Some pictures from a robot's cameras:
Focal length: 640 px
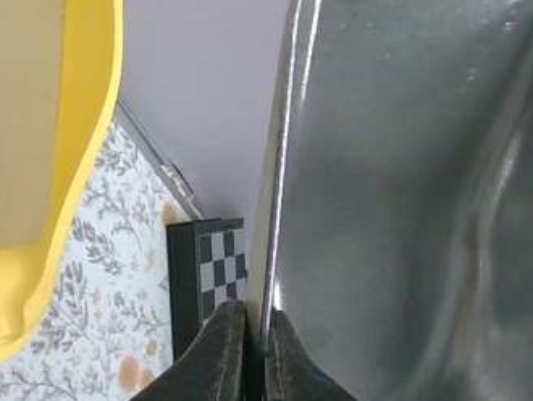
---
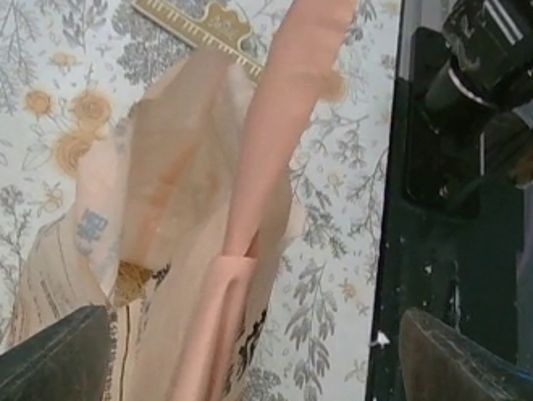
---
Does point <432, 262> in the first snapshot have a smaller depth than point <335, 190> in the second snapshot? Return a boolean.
True
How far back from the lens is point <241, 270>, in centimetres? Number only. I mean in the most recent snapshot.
13.7
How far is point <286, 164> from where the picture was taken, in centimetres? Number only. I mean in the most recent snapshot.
14.5
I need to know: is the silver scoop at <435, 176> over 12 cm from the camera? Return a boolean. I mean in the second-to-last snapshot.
True
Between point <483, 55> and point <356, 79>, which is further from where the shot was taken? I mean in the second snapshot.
point <356, 79>
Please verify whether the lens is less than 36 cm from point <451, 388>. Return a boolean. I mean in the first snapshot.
True
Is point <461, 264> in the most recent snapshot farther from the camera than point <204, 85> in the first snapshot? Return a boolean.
False
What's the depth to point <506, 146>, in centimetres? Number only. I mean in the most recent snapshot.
58.4
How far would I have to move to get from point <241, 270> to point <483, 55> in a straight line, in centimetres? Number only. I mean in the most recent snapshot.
39.5
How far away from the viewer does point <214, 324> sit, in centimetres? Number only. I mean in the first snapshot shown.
12.7
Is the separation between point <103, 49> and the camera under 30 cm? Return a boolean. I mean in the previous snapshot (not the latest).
False
